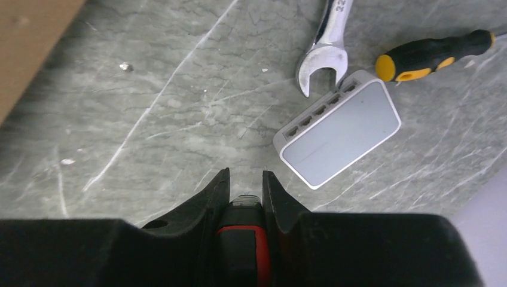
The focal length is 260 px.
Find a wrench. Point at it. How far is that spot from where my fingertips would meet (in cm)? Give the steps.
Where the fingertips would meet: pixel (248, 175), depth ≈ 14.9 cm
Wrench: pixel (326, 54), depth ≈ 19.5 cm
Forward = object depth − fingertip depth = 19.5 − 14.9 = 4.6 cm
Right of the fingertips ≈ 5.7 cm
Down from the fingertips ≈ -8.5 cm
Total distance = √(forward² + right² + down²) = √(4.6² + 5.7² + (-8.5)²) = 11.2 cm
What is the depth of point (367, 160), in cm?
28.7
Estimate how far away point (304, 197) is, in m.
0.297
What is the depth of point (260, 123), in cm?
22.6
